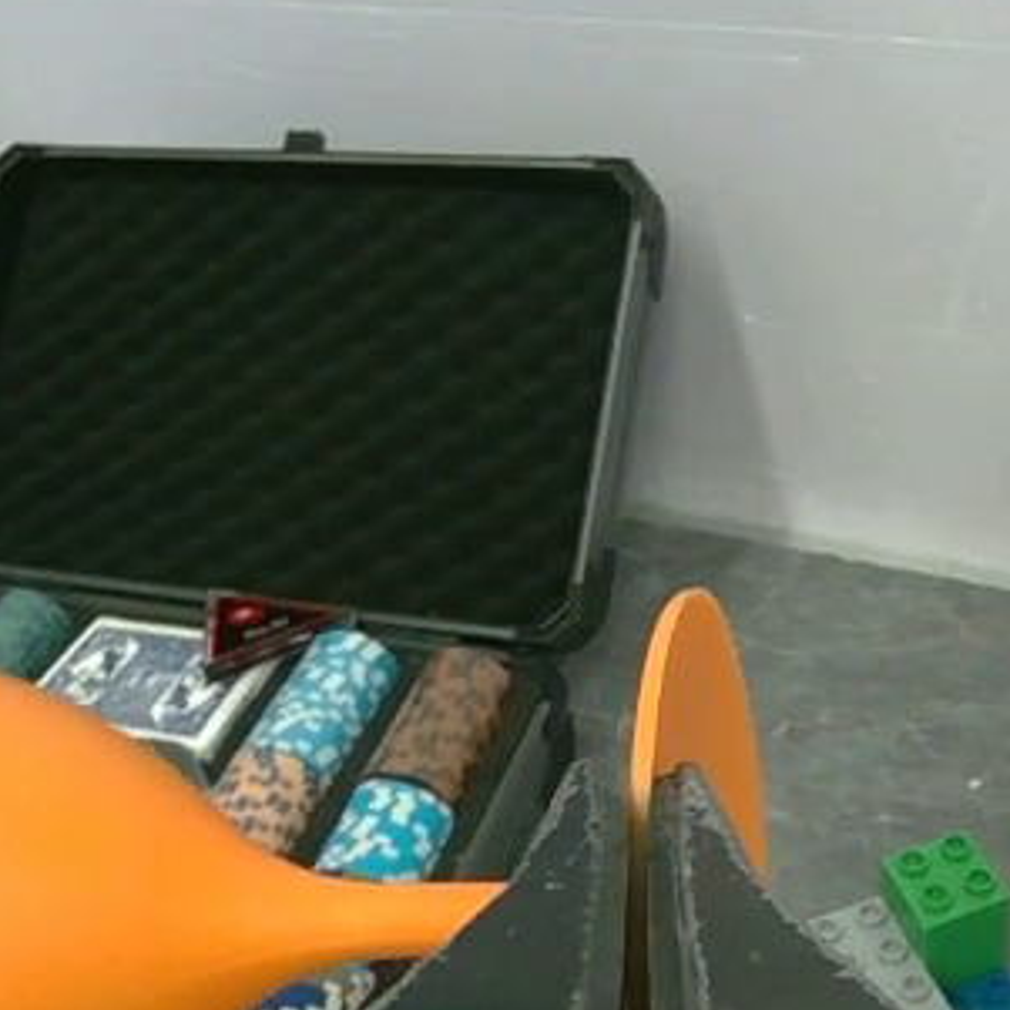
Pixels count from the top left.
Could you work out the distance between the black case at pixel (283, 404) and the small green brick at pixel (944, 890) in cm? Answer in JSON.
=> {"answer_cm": 36.5}
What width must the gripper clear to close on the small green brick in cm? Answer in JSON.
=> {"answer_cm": 3.5}
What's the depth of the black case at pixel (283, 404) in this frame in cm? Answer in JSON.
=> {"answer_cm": 64.9}
